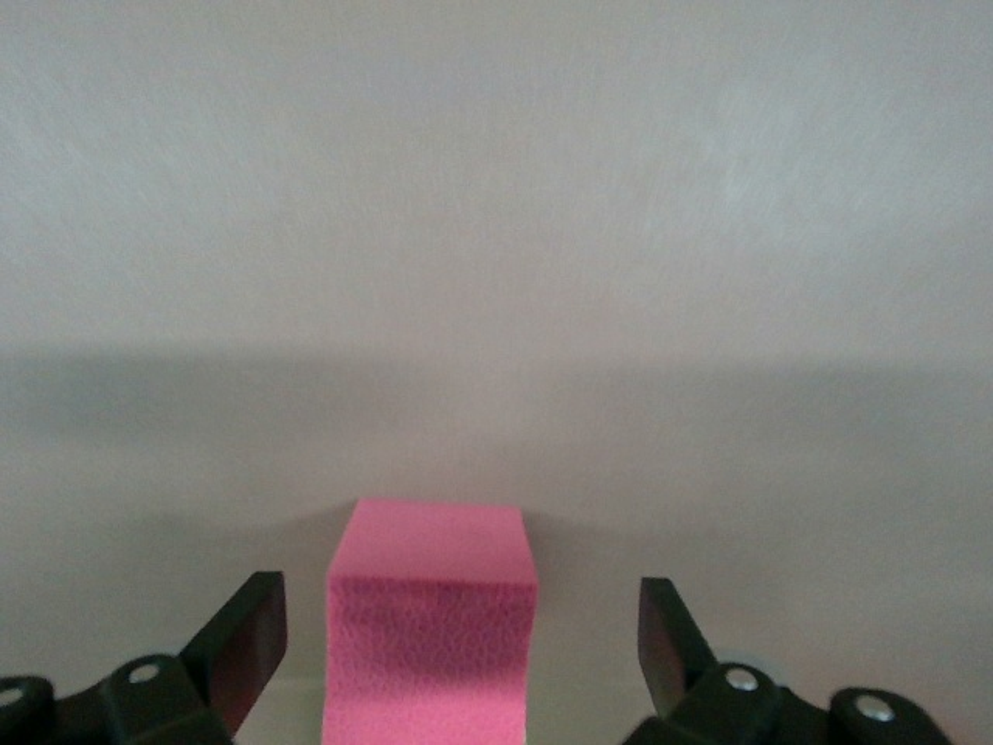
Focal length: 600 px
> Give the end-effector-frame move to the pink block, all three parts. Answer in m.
Looks like 0.008 meters to the left, 0.009 meters up and 0.005 meters back.
